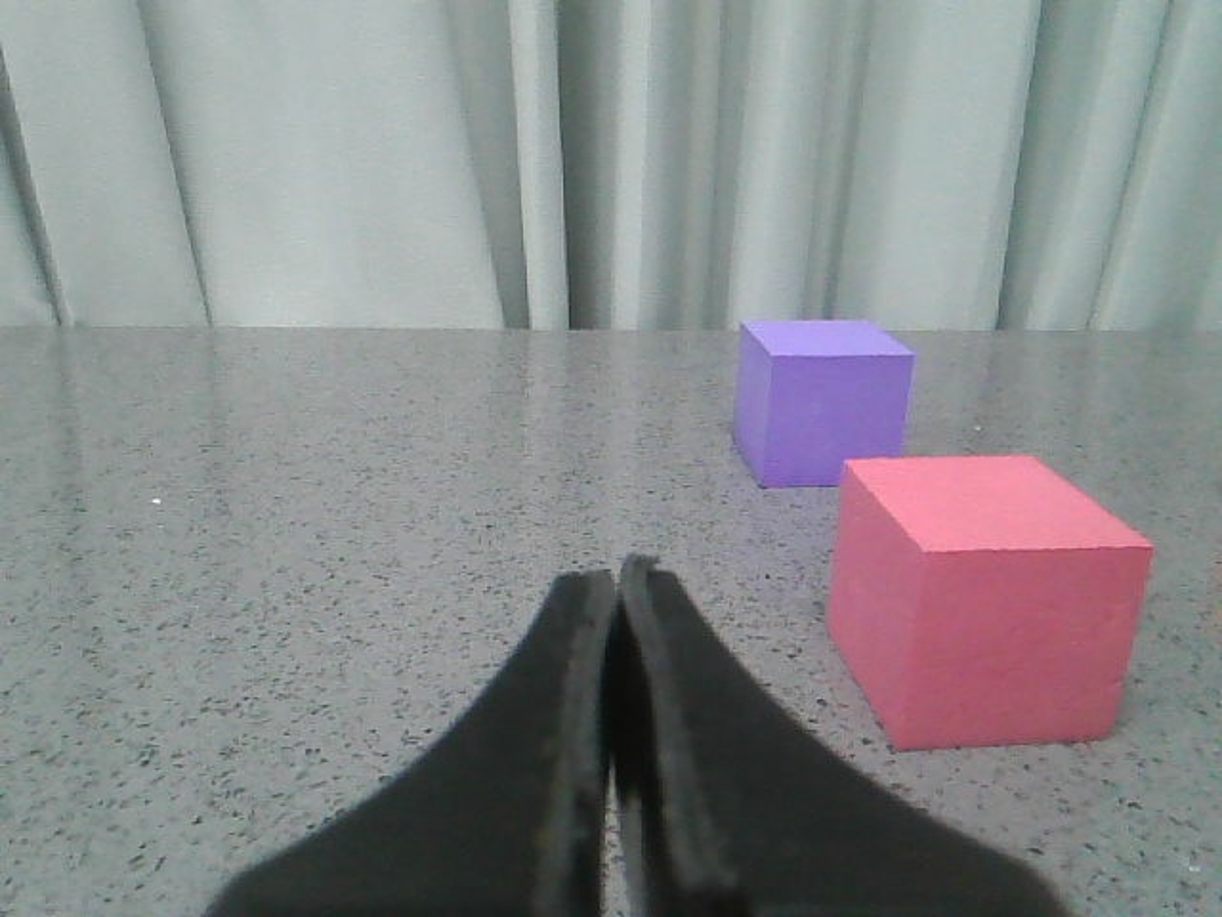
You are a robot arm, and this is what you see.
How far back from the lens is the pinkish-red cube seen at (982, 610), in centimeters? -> Looks like 23.6cm.
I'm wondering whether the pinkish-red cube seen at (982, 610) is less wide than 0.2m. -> yes
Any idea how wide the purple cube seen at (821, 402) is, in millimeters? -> Maybe 79mm.
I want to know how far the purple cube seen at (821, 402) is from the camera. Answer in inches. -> The purple cube seen at (821, 402) sits about 15.5in away.
